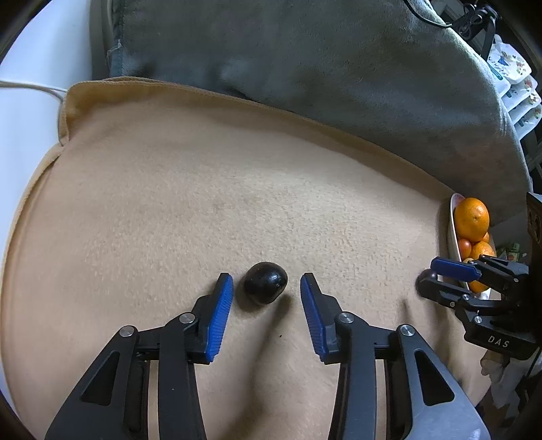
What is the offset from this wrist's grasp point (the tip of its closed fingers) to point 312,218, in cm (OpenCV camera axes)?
(3.6, -4.0, 2.7)

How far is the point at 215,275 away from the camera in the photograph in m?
0.123

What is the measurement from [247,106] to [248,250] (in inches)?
5.38

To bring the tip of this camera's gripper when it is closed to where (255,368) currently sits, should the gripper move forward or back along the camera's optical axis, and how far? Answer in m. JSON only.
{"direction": "back", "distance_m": 0.024}

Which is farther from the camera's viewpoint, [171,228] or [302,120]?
[302,120]

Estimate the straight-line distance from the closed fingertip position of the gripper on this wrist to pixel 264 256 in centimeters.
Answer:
1.5

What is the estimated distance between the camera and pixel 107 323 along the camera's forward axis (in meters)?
0.090

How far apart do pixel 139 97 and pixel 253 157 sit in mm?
128

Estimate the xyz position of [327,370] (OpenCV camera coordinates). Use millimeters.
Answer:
(43, 102, 115)

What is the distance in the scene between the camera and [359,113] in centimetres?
16.0

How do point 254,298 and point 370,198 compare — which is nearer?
point 254,298

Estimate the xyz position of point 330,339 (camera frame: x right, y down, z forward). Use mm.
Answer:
(24, 43, 66)

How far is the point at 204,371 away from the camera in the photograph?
0.319ft

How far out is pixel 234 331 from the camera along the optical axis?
0.369 feet

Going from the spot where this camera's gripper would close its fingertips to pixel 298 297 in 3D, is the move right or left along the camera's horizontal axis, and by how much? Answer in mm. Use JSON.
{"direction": "right", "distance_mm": 22}

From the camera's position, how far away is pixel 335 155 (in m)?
0.192

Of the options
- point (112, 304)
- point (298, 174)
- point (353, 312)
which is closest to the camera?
point (112, 304)

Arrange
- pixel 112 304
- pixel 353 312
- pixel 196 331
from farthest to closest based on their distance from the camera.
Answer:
pixel 353 312 → pixel 112 304 → pixel 196 331

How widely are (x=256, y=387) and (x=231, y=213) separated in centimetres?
11.8

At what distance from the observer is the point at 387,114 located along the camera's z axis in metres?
0.151

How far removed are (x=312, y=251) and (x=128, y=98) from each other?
8.37 inches

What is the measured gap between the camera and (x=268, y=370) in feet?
0.352

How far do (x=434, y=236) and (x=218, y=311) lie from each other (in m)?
0.261

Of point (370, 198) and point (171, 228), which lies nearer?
point (171, 228)

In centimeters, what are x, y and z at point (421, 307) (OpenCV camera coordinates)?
(15.8, 8.5, 15.5)

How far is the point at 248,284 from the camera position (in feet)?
0.375

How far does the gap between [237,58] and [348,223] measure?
17.6cm
